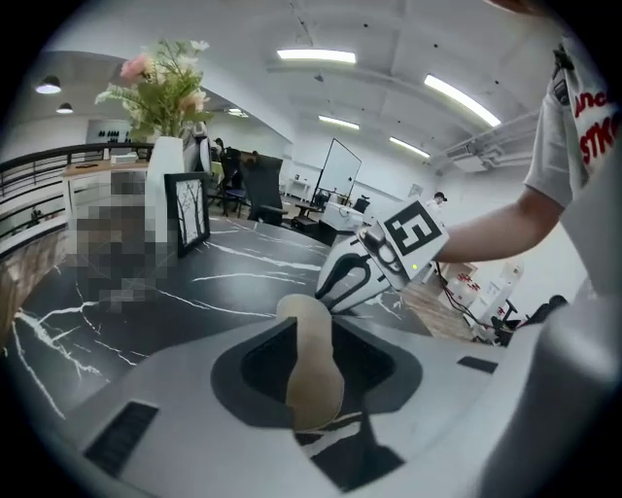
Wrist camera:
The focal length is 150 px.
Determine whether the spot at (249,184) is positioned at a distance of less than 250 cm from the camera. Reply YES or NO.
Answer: YES
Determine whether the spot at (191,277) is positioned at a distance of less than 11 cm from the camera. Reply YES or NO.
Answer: NO
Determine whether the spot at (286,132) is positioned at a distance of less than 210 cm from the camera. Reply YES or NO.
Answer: NO
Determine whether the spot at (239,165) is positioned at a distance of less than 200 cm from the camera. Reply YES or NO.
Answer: YES
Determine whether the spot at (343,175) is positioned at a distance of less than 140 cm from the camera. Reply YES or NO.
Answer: NO
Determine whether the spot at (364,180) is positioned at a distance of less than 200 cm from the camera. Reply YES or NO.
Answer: NO
